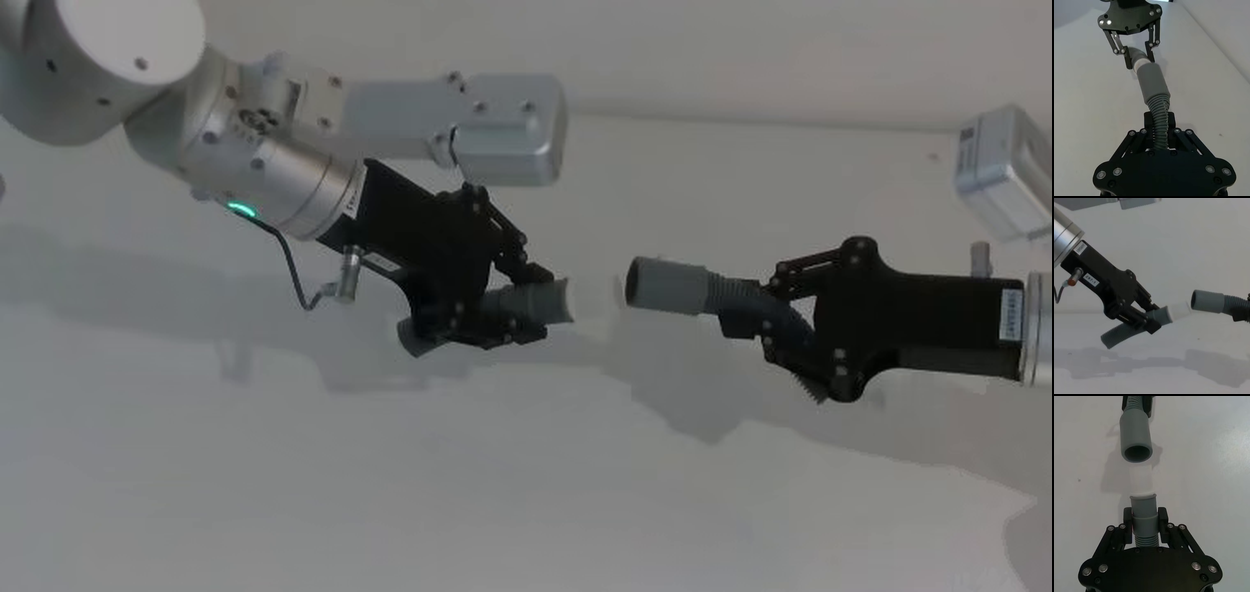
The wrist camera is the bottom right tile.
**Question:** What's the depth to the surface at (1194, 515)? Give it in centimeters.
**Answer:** 24.4 cm, roughly.

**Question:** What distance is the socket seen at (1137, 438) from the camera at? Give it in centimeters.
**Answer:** Looks like 12.9 cm.

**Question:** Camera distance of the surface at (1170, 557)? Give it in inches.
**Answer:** The surface at (1170, 557) sits about 4.0 in away.

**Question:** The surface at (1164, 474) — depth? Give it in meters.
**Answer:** 0.269 m.

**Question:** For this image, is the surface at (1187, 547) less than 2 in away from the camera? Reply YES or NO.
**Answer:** NO

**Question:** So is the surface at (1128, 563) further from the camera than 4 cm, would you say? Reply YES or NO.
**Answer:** YES

